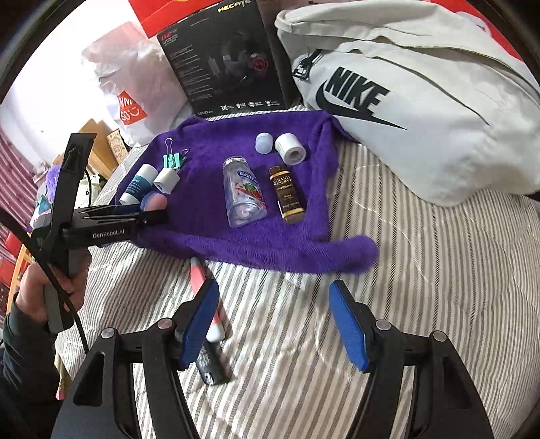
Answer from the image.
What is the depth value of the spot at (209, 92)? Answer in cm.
33.1 centimeters

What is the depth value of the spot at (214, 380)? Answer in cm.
13.3 centimeters

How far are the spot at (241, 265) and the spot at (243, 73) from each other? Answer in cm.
31.6 centimeters

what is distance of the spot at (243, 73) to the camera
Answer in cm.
28.1 centimeters

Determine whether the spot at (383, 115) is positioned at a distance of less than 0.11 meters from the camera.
No

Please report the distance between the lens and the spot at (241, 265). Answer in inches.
7.7 inches

